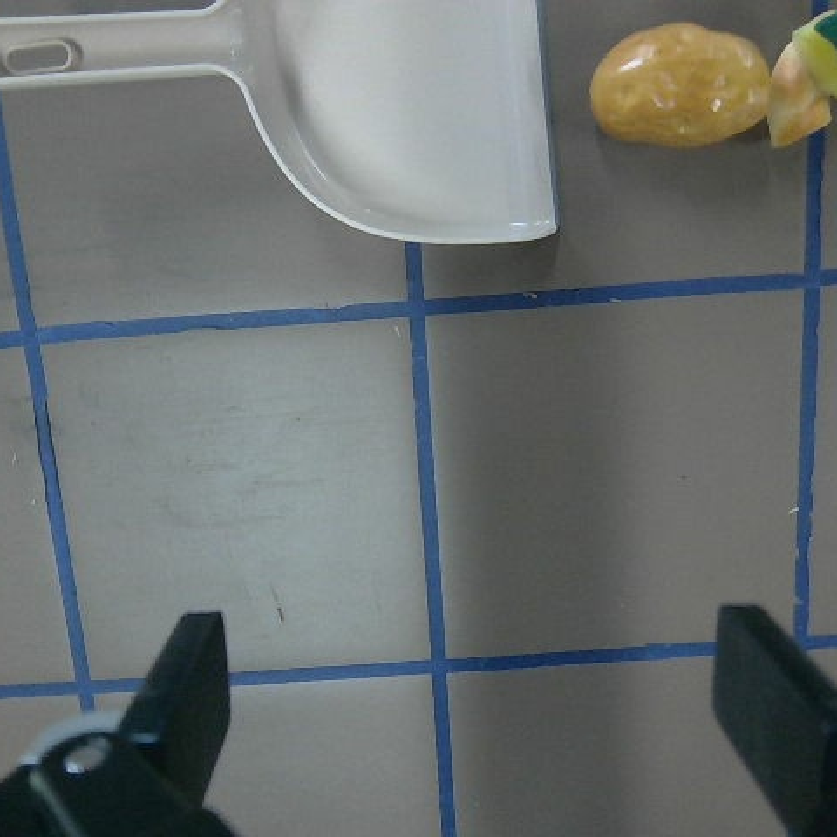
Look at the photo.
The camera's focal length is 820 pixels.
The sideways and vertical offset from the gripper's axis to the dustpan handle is 18.9 cm left and 16.4 cm up.
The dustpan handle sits 39.8 cm from the camera.
